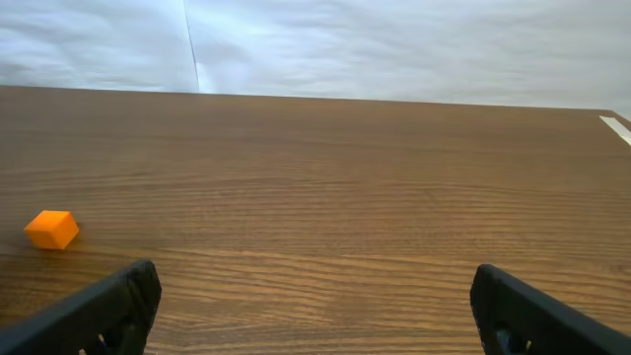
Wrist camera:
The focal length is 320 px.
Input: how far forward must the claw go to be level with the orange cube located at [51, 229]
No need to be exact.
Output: approximately 17 cm
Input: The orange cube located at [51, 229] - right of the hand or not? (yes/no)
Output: no
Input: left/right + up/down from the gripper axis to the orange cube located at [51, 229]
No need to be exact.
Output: left: 25 cm and down: 11 cm
